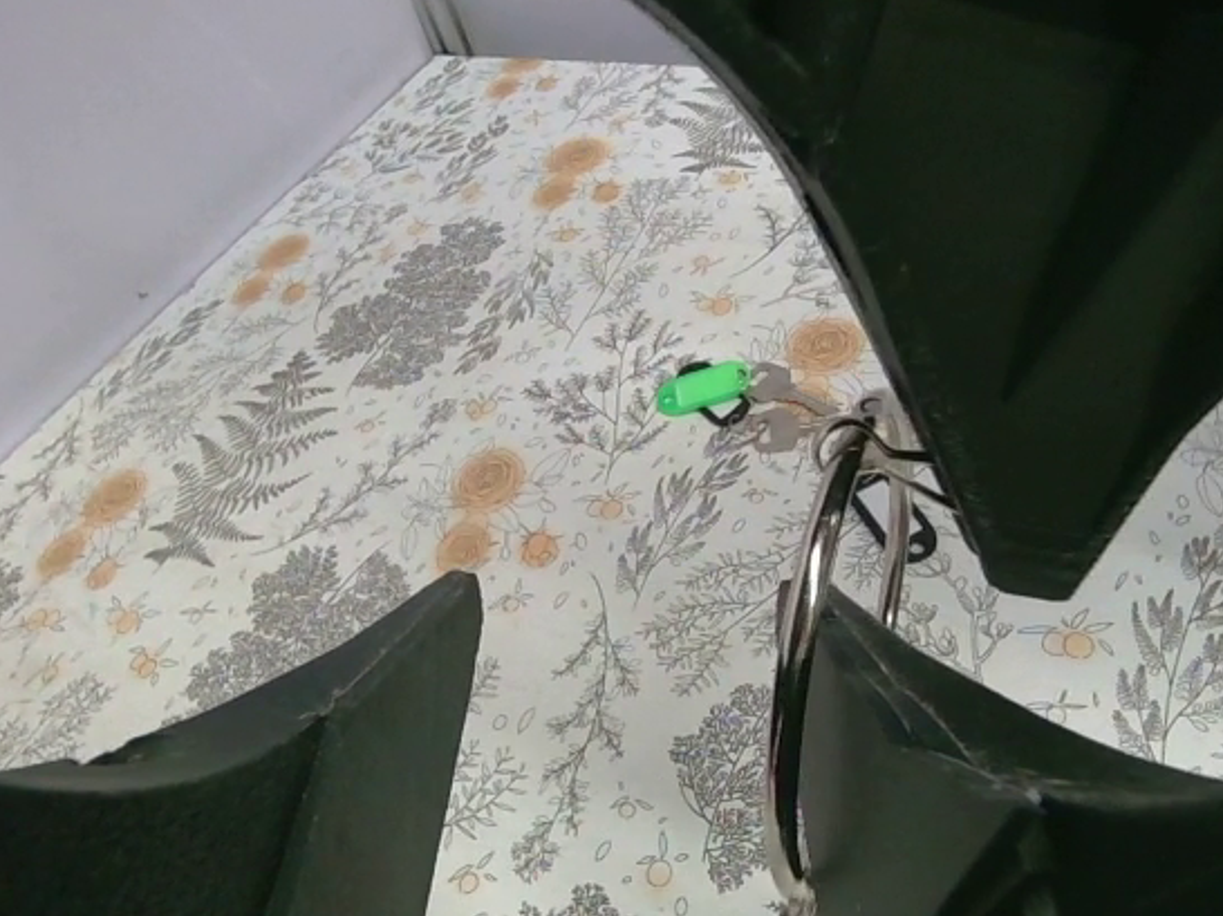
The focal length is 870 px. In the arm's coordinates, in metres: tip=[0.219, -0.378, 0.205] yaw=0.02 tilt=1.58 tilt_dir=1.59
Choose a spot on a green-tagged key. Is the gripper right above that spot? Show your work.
Green-tagged key: at (713, 386)
Where the gripper would land: (753, 905)
Gap right in the picture ≈ 0.003 m
Gap up in the picture ≈ 0.236 m
Picture right, in the arm's axes = (cos(yaw), sin(yaw)) = (cos(0.02), sin(0.02)) = (1.000, 0.020)
Picture up, in the arm's axes = (-sin(yaw), cos(yaw)) = (-0.020, 1.000)
Move = gap right * picture right + gap up * picture up = 0.003 * (1.000, 0.020) + 0.236 * (-0.020, 1.000) = (-0.002, 0.236) m
New position = tip + move = (0.219, -0.378) + (-0.002, 0.236) = (0.217, -0.142) m
Distance to move = sqrt((-0.002)^2 + 0.236^2) = 0.236 m
Lined up (within 0.02 m)? 0.236 >= 0.02, so no
